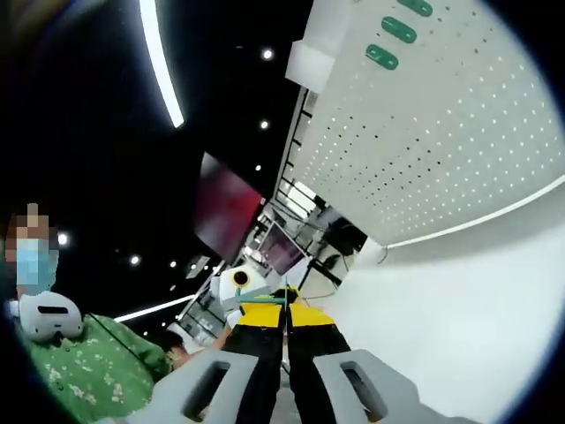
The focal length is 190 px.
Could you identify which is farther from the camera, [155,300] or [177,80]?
[155,300]

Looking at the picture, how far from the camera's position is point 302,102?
3.477m

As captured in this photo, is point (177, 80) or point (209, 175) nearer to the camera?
point (209, 175)

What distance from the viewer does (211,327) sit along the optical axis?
5.100 meters

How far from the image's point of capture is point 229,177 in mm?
733

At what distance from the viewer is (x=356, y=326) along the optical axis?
0.380 m

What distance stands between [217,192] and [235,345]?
2.685ft

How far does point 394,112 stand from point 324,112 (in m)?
0.127

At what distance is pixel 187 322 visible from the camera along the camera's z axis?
4.978 meters

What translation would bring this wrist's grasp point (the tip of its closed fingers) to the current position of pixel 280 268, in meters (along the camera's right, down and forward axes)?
(-0.041, 0.225, 0.904)

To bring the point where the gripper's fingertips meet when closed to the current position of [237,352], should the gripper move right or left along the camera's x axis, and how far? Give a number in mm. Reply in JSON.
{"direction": "left", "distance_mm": 30}

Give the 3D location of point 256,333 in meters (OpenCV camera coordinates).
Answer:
(-0.013, 0.051, 0.072)

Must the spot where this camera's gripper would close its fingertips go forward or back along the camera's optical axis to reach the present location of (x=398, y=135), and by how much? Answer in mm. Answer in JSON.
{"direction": "forward", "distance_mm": 104}

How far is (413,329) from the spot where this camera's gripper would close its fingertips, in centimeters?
26.8

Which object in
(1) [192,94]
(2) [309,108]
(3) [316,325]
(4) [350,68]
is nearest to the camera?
(3) [316,325]

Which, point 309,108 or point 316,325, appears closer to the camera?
point 316,325

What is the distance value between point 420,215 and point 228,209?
2.455 feet

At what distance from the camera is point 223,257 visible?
1.072 meters

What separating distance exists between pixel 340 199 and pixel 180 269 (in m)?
5.385

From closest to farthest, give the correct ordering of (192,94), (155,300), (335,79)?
(335,79), (192,94), (155,300)

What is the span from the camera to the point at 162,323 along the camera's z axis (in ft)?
15.482

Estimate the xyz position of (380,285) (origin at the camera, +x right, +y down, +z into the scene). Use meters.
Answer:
(0.245, 0.175, 0.419)

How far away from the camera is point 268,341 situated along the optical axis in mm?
66

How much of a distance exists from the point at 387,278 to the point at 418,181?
262mm

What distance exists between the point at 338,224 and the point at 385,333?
2.434 metres

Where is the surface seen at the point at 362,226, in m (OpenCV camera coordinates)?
(0.225, 0.024, 0.517)

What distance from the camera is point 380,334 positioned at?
29.0cm
